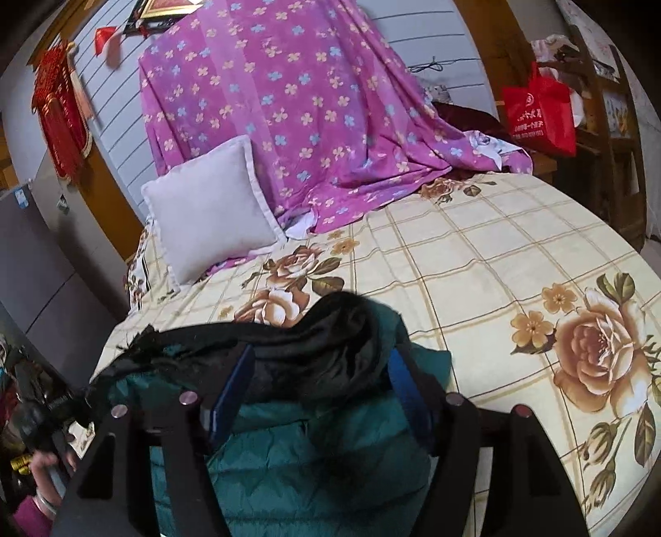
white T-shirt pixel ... not in this picture
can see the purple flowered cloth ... 1
